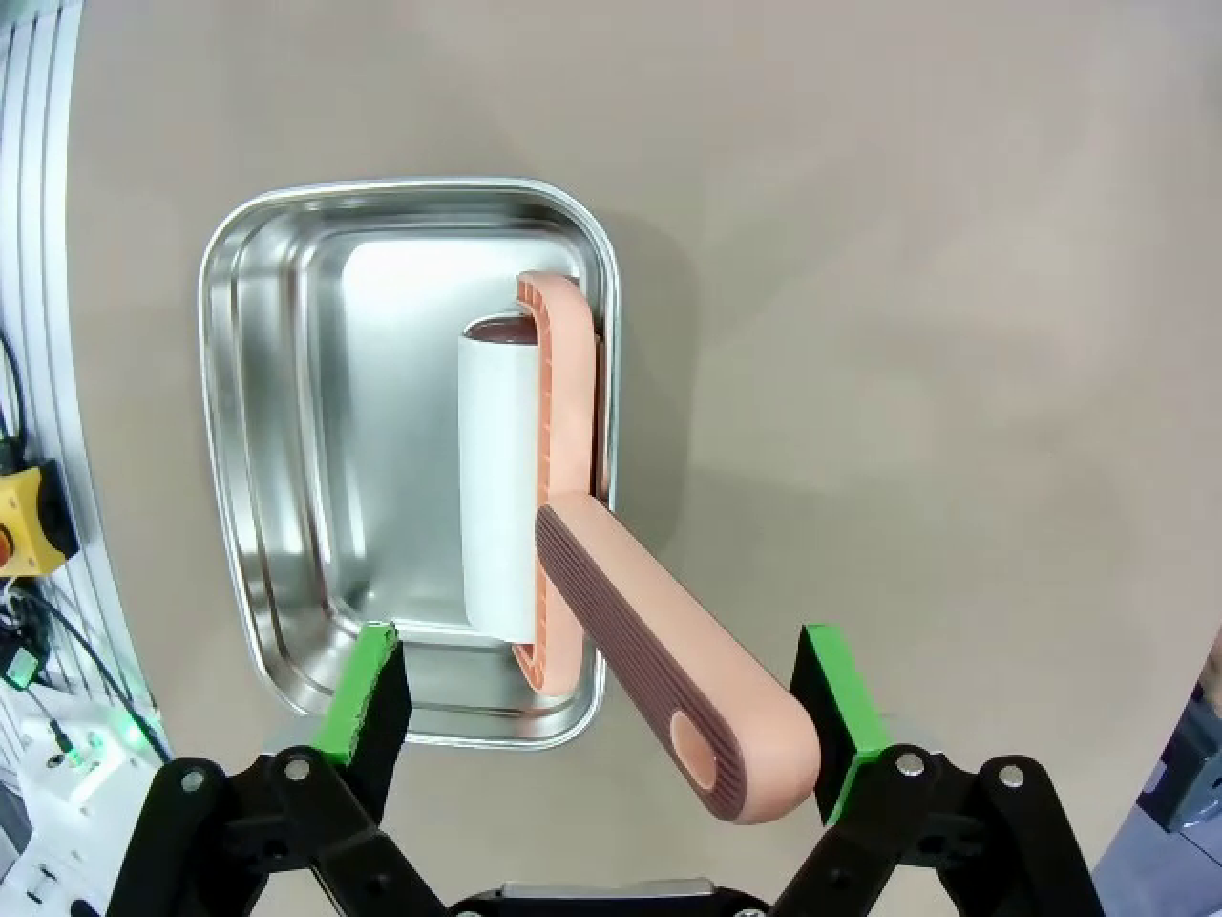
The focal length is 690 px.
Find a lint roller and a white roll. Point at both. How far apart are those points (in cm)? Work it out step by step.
Lint roller: at (732, 726), depth ~ 10.1 cm
White roll: at (499, 352), depth ~ 19.7 cm
Difference across the image ~ 9.0 cm
Depth difference = 19.7 - 10.1 = 9.6 cm
Straight-line distance = sqrt(difference across the image**2 + depth difference**2) = sqrt(9.0**2 + 9.6**2) = 13.2 cm
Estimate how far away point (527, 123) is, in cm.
21.6
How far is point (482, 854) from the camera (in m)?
0.326
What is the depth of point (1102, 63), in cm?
19.5
